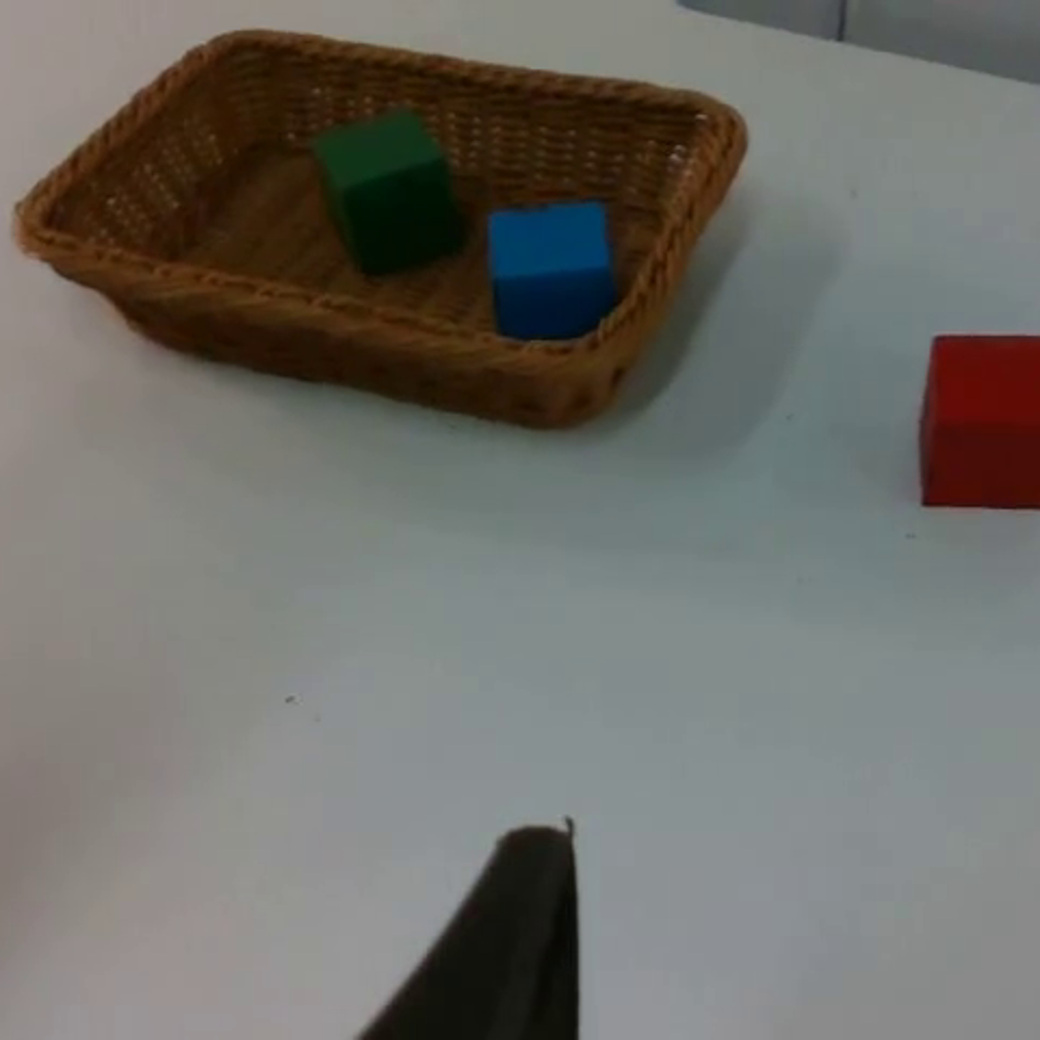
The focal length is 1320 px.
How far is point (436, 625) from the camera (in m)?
0.502
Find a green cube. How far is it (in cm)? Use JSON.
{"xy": [386, 183], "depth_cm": 59.5}
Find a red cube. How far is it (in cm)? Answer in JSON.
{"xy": [997, 406], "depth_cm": 49.0}
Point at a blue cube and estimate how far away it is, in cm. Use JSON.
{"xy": [551, 250], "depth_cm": 54.6}
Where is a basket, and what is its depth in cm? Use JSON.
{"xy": [189, 211], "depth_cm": 65.7}
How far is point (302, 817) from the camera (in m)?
0.451
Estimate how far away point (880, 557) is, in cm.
50.9
